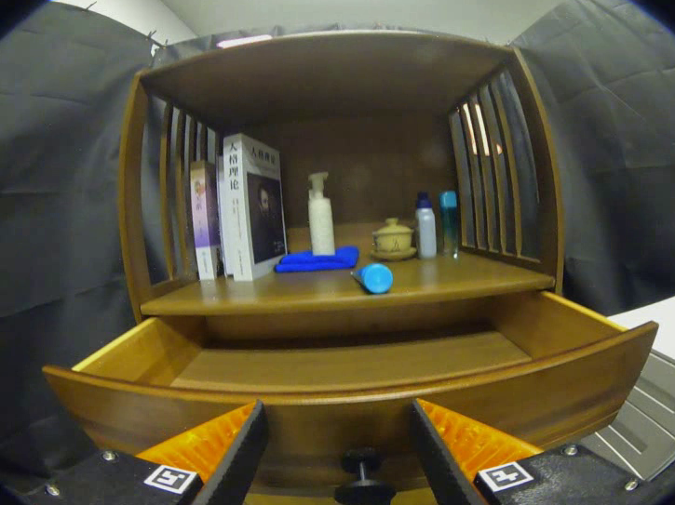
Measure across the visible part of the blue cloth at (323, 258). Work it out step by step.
Physical span ≈ 13.6 cm
Opposite edges: (281, 260), (359, 257)
Apparent span = √((359 − 281)² + (260 − 257)²) = 78 px
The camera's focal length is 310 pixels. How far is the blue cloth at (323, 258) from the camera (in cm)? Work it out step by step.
Distance from the camera = focal length × physical span / apparent span = 310 × 13.6 / 78 = 54.1 cm
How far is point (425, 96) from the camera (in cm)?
47.6
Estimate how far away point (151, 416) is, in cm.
15.3
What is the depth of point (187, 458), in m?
0.086
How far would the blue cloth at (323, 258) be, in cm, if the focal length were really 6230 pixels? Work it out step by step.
Distance from the camera = focal length × physical span / apparent span = 6230 × 13.6 / 78 = 1086.3 cm
